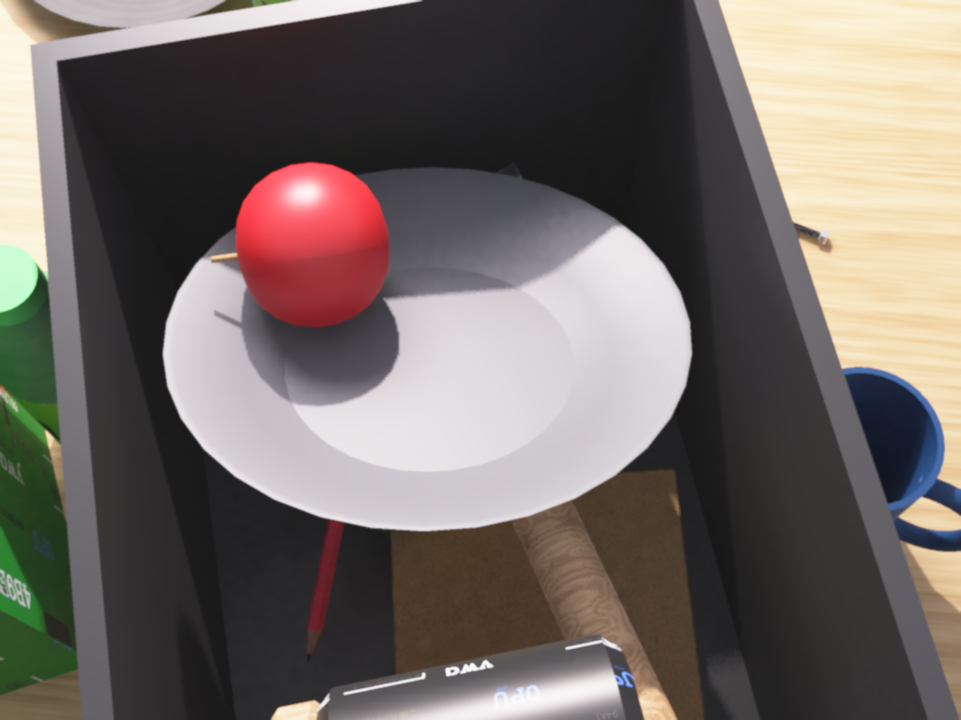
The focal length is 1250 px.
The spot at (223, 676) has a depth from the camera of 57.9 cm.
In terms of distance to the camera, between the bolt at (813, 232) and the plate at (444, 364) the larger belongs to the bolt.
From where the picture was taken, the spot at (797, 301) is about 43.1 cm away.
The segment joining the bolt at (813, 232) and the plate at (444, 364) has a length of 28.3 cm.
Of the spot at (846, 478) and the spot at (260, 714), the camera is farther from the spot at (260, 714).
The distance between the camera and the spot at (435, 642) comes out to 54.2 cm.
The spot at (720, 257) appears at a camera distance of 50.9 cm.
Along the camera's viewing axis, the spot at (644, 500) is 56.6 cm out.
